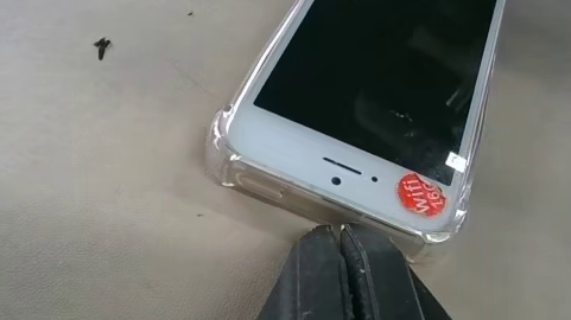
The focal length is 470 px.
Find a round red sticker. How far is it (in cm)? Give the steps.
Position in the image: (422, 197)
Endpoints: (399, 184), (443, 209)
Apparent size = sqrt((443 - 399)^2 + (209 - 184)^2) = 51 px
Actual size: about 1.1 cm
Depth = focal length * actual size / apparent size = 470 * 1.1 / 51 = 10.1 cm
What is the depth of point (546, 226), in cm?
12.0
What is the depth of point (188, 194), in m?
0.105
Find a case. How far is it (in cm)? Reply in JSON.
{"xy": [232, 168], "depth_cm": 10.3}
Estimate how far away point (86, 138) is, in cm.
10.7
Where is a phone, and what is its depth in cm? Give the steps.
Position in the image: (355, 114)
Endpoints: (261, 55), (486, 98)
Apparent size = sqrt((486 - 261)^2 + (98 - 55)^2) = 229 px
Actual size: about 6.1 cm
Depth = focal length * actual size / apparent size = 470 * 6.1 / 229 = 12.5 cm
